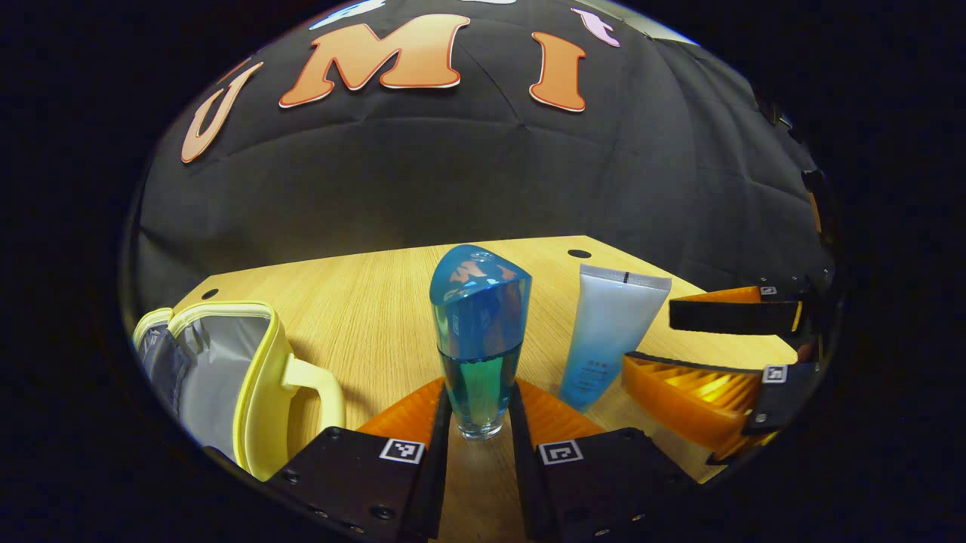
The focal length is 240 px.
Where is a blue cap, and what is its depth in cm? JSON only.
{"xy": [481, 283], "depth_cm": 7.8}
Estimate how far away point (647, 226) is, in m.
0.760
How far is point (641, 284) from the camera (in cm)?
10.3
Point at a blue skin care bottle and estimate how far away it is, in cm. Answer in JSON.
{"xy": [622, 296], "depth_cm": 10.8}
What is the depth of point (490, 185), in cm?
51.8
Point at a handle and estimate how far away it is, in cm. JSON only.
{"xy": [303, 374], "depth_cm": 13.6}
